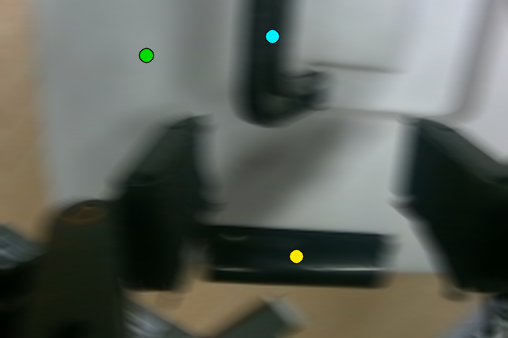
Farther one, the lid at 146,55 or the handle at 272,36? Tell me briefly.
The lid lies farther out.
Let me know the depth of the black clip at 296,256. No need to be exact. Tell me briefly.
Close to 136 mm.
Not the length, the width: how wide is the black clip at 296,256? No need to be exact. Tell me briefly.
It's about 20 mm across.
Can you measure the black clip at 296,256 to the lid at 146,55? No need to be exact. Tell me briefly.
Roughly 87 mm in a straight line.
